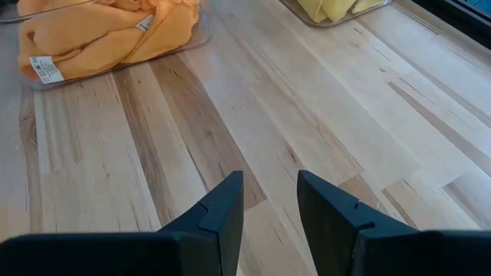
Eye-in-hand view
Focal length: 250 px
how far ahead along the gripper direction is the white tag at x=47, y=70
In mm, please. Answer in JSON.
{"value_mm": 183}

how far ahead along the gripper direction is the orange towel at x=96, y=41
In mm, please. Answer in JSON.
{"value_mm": 191}

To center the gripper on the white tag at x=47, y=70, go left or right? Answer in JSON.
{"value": "left"}

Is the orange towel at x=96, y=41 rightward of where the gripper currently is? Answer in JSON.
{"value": false}

